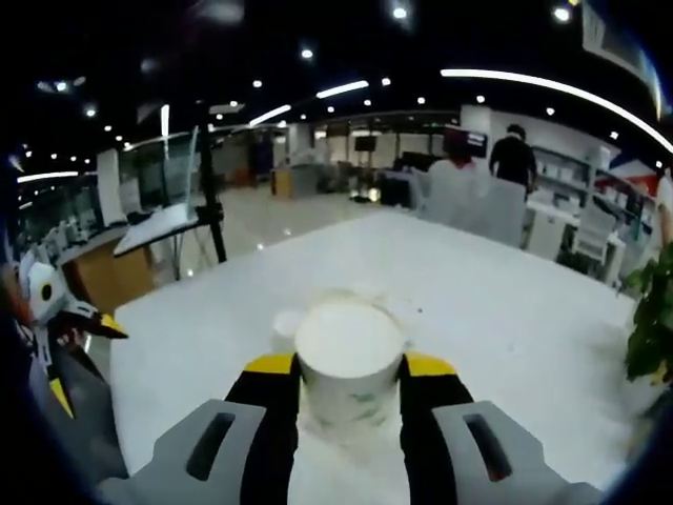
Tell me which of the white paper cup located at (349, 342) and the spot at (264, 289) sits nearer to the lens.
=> the white paper cup located at (349, 342)
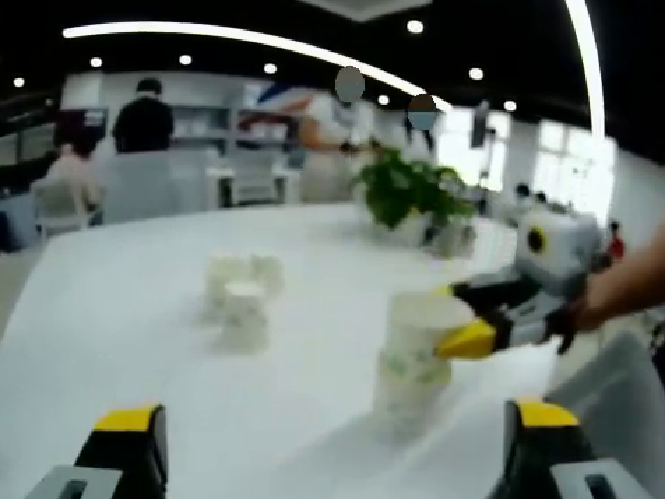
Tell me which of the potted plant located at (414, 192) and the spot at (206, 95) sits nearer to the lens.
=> the potted plant located at (414, 192)
